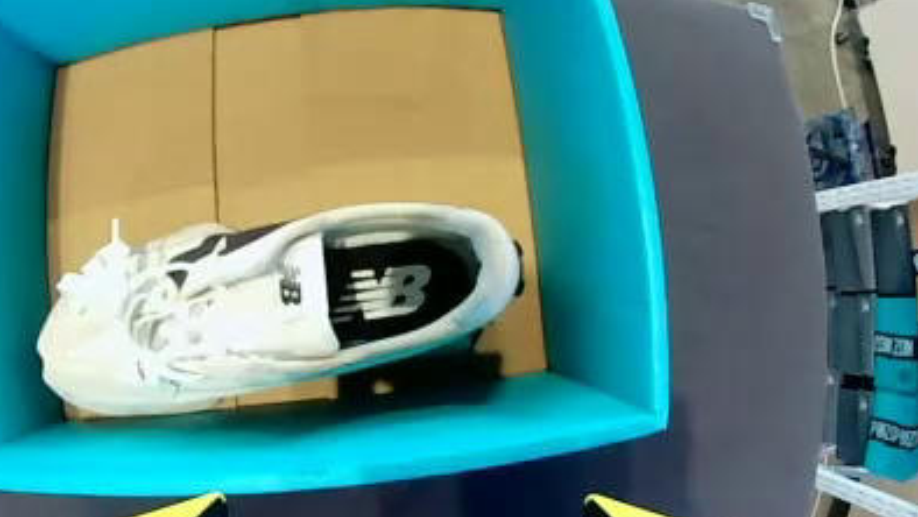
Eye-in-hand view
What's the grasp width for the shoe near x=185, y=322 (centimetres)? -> 7.0 centimetres, roughly.
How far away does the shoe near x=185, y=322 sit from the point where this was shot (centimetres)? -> I'd say 21.7 centimetres.
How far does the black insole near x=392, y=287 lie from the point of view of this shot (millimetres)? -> 267 millimetres.
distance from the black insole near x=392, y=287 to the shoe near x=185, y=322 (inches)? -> Around 4.4 inches, point to point.
